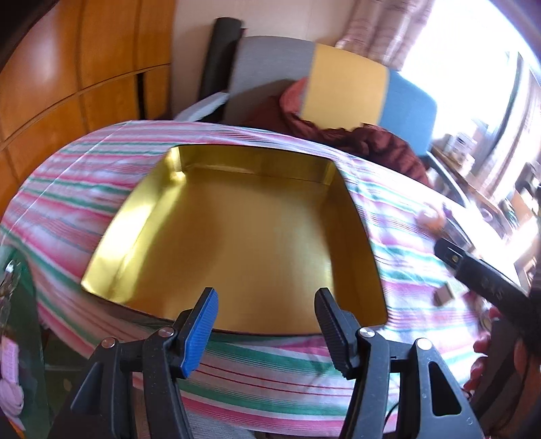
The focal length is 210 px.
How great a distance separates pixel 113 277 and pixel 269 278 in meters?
0.173

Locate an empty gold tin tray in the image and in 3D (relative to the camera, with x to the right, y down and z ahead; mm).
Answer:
(128,236), at (-162, 1, 209)

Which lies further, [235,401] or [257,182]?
[257,182]

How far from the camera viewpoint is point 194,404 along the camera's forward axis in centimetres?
12.6

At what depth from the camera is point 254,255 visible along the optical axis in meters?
0.237

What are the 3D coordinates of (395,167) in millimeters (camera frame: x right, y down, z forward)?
(459, -243, 602)

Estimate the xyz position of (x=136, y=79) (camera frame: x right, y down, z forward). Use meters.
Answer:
(-0.667, -0.807, 0.678)

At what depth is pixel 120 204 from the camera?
0.868ft

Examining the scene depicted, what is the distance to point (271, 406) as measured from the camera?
133mm

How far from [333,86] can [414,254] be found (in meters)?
0.875

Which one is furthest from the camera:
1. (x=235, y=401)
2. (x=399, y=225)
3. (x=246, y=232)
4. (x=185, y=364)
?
(x=399, y=225)

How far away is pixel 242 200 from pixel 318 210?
0.113 m

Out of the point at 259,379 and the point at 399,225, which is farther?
the point at 399,225

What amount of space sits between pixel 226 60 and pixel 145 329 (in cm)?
117.2

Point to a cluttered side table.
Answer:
(14,338)

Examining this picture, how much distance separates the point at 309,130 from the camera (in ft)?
2.145

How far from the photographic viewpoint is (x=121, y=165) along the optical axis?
1.090 ft

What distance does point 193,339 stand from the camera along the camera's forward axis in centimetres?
7.5

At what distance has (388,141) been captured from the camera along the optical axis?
57.4cm
